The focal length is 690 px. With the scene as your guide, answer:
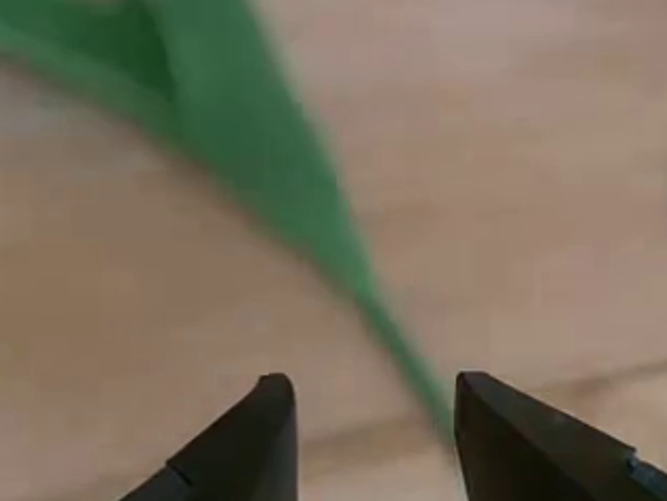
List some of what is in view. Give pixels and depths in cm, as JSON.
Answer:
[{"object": "green stem", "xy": [346, 271], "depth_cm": 14.7}]

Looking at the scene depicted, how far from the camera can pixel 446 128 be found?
0.151 metres

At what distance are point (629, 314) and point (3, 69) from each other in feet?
0.513

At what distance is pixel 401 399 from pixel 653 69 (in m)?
0.101

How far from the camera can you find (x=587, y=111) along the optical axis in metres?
0.166

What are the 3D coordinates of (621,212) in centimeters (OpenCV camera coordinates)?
(7.2, -0.9, 17.5)

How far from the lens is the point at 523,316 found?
0.168 m

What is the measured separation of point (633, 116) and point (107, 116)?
12.4 cm

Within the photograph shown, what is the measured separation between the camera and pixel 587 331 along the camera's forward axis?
0.177m

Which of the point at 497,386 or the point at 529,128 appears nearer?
the point at 497,386

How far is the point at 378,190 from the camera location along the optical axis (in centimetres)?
14.7

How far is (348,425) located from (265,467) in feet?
0.270

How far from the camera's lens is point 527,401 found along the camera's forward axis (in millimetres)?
91

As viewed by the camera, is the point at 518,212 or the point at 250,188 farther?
the point at 518,212

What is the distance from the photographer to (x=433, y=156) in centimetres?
15.1

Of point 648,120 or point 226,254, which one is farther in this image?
point 648,120

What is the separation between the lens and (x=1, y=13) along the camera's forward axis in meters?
0.111

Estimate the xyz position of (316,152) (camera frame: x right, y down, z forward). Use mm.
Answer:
(-4, -19, 139)
